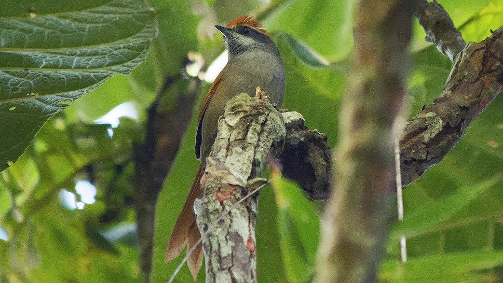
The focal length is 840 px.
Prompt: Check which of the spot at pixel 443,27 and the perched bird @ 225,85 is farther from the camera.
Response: perched bird @ 225,85

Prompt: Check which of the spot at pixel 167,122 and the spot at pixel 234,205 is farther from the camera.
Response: spot at pixel 167,122

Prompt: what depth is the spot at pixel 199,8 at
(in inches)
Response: 22.2

